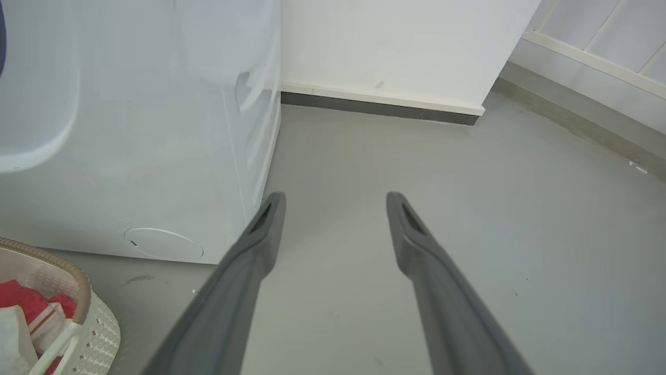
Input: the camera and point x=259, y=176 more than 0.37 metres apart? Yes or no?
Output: Yes
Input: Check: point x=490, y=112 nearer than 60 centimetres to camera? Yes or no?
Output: No
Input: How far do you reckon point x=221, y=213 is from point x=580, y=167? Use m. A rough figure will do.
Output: 1.11 metres
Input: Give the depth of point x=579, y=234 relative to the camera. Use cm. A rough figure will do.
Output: 64 centimetres
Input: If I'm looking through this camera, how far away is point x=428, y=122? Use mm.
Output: 910 millimetres
